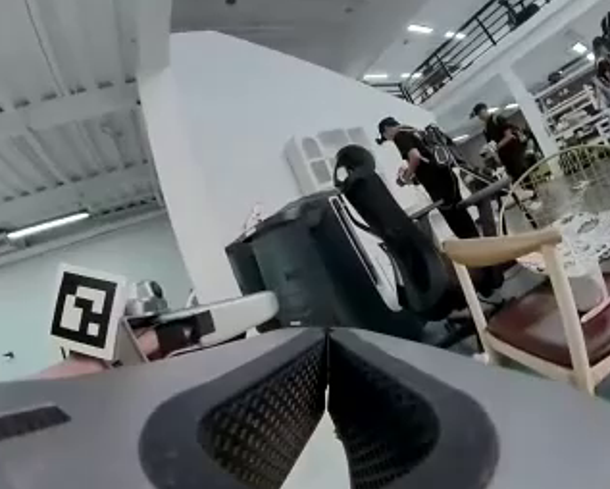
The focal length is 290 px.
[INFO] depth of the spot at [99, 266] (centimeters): 419.3
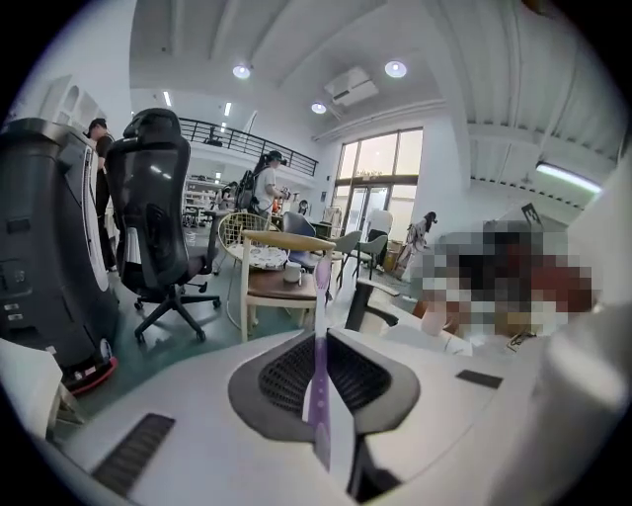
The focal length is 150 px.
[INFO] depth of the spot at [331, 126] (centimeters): 538.2
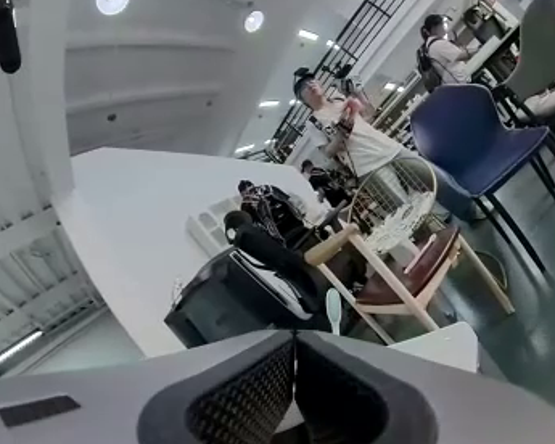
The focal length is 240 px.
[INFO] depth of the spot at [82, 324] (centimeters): 371.0
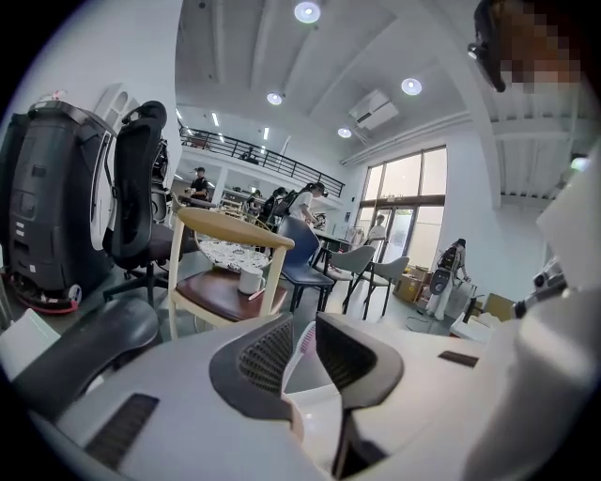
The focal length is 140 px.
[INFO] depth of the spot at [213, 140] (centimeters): 464.9
